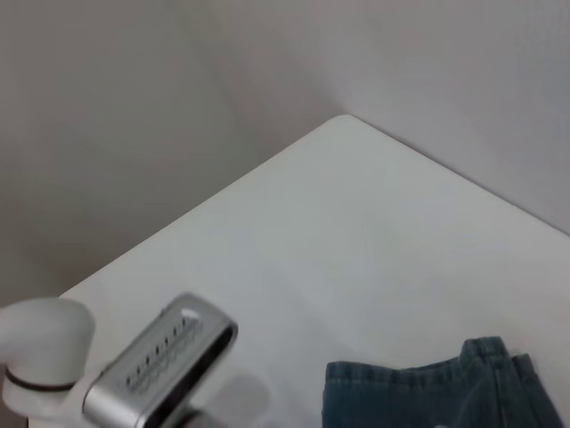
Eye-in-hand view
pixel [310, 364] depth (from camera): 542 millimetres
extra depth of pixel [235, 163] over pixel [417, 70]: 987 millimetres
pixel [443, 36] range from camera: 515 millimetres
pixel [166, 46]/pixel [318, 381] closer to camera: Pixel [318, 381]
distance from camera to pixel [238, 152]: 1564 millimetres
